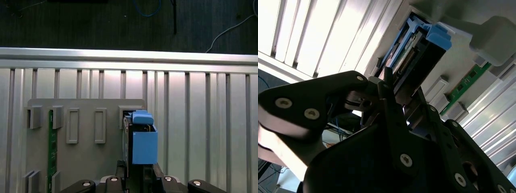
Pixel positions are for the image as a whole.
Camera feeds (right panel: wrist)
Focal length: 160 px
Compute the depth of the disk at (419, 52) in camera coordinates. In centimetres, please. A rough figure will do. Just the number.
12

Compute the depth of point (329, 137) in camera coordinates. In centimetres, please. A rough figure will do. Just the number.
133

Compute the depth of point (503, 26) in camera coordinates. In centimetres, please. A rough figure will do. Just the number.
11

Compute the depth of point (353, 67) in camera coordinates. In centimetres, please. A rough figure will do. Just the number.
29

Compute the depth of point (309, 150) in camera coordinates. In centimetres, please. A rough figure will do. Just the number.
7

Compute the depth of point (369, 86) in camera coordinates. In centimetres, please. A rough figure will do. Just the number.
12

